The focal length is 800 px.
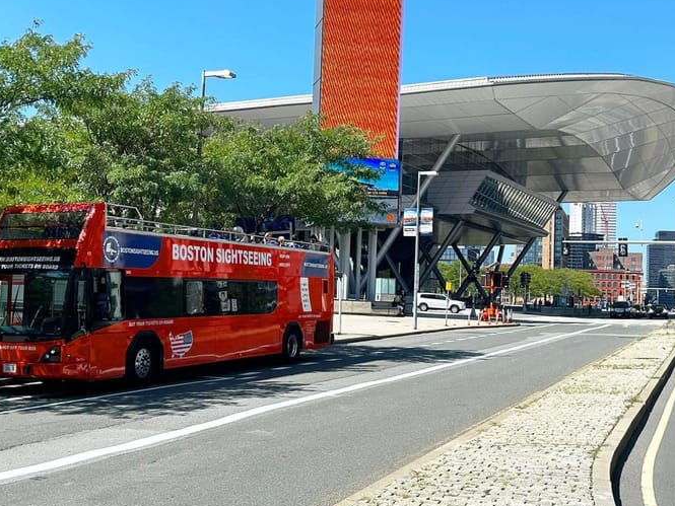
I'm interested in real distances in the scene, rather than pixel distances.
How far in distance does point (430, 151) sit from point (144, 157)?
5667cm

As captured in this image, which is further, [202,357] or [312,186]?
[312,186]

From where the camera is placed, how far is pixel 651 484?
8.01 m

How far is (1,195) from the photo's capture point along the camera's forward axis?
18.1 m

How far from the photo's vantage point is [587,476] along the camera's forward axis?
289 inches

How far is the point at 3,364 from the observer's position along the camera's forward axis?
13.6 m

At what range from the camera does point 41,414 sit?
11524 mm

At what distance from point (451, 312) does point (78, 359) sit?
6077 cm

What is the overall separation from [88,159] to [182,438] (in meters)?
13.2

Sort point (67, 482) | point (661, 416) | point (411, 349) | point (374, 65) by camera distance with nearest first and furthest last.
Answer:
point (67, 482), point (661, 416), point (411, 349), point (374, 65)

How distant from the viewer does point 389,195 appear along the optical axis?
5154 cm

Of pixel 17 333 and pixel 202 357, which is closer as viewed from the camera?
pixel 17 333

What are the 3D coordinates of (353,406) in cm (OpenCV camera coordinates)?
(26, 247, 1291)

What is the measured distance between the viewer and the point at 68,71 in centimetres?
1406

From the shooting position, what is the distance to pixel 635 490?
7.73 metres

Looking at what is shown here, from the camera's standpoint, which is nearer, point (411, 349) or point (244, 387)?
point (244, 387)

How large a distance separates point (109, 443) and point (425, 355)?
1661 centimetres

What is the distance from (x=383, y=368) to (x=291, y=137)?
11.0 m

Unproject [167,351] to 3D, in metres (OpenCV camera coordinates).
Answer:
(-3.39, 1.97, 15.90)

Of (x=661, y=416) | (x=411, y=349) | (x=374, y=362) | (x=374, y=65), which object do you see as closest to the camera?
(x=661, y=416)

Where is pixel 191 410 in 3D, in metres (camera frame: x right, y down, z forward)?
(-2.22, 2.39, 12.07)

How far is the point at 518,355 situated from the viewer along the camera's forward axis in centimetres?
2575

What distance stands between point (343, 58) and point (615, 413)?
168 feet
